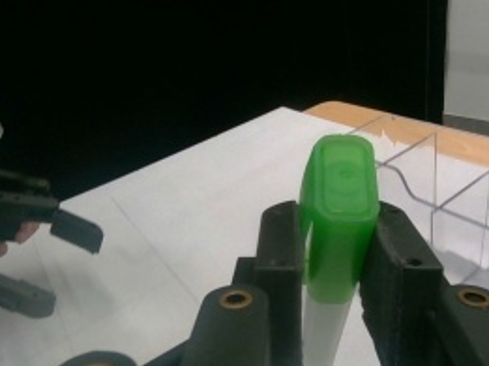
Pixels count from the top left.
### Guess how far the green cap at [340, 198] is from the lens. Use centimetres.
9.1 cm

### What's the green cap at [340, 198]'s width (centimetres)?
1.6 cm

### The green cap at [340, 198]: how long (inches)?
1.7 in

